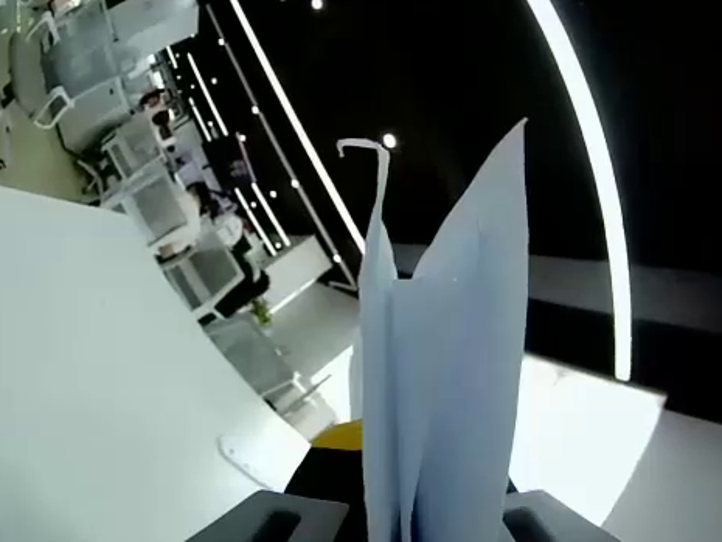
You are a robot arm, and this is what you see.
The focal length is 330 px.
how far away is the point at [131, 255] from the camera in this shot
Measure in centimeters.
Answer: Looks like 64.0 cm.
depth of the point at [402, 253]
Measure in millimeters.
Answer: Around 4287 mm.
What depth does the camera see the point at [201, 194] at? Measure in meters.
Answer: 2.202 m from the camera.
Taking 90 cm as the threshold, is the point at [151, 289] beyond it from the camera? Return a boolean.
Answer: false
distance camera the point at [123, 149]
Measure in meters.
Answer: 2.443 m from the camera.
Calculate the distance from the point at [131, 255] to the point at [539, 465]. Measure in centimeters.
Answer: 290.7 cm
